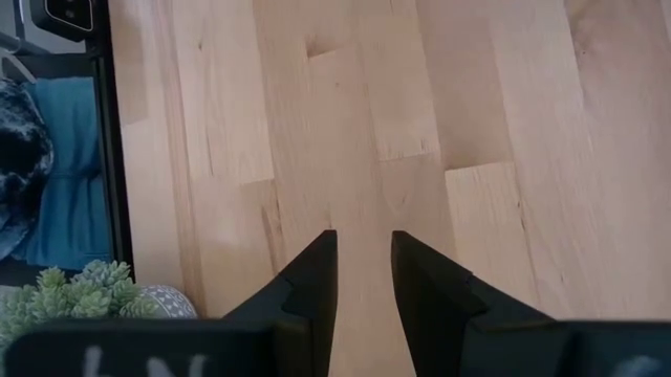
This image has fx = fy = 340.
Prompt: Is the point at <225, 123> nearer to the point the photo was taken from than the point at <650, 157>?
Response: No.

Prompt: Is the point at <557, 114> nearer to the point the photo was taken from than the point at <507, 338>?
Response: No.

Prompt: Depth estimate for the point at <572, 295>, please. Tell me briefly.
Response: I'd estimate 216 mm.

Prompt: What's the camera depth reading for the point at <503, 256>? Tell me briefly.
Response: It's about 231 mm away.

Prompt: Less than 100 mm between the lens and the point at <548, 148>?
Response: No.

